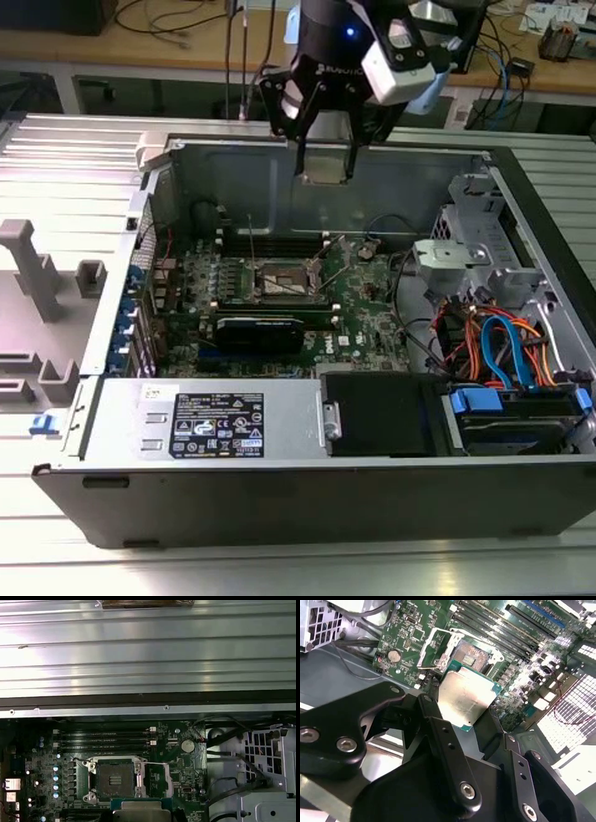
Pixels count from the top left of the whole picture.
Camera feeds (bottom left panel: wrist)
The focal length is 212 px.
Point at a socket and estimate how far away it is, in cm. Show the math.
Position in the image: (113, 779)
Edges: (87, 779), (142, 779)
Apparent size = 142 − 87 = 55 px
Real size ≈ 8.5 cm
Distance from the camera = focal length × real size / apparent size = 212 × 8.5 / 55 = 32.8 cm
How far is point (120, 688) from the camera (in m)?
0.37
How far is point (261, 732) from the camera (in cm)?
28.8
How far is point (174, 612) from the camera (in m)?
0.37
